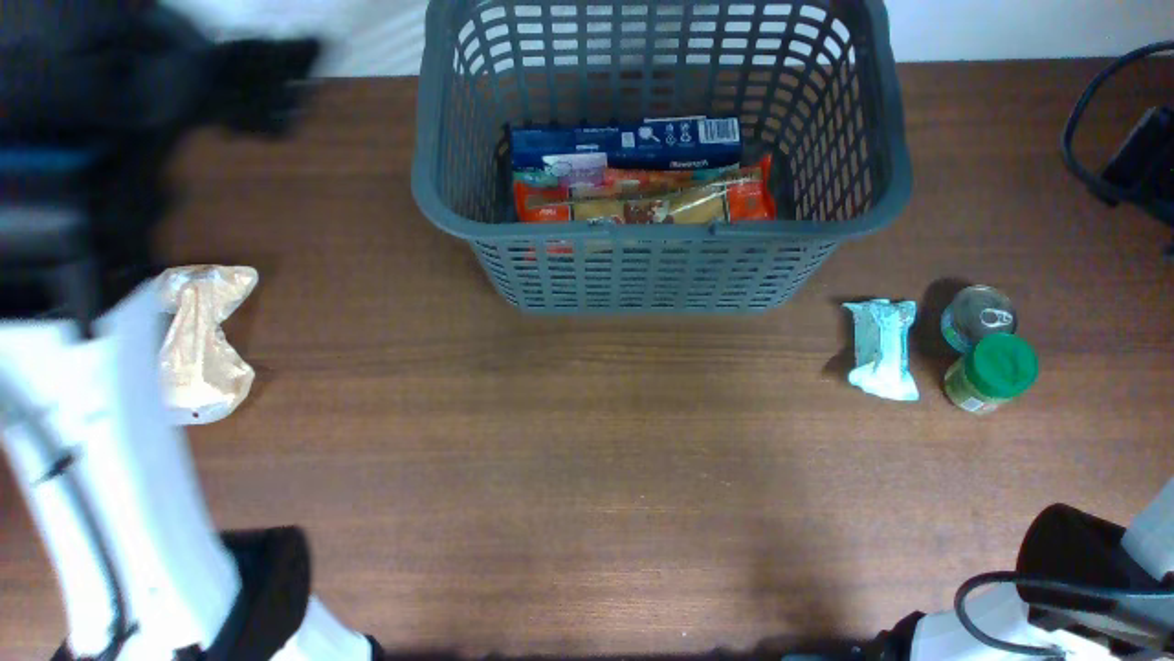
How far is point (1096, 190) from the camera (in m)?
0.564
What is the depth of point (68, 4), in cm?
33.0
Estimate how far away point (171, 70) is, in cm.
39.8
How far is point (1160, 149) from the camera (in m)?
0.549
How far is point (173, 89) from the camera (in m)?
0.393
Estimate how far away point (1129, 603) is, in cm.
40.3
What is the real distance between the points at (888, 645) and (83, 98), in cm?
68.6
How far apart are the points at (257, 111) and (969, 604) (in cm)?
59.6
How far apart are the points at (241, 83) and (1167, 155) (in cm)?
56.6
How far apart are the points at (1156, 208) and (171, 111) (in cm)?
57.6
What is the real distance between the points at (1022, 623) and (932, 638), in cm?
14.8
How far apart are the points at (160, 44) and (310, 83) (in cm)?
9.6
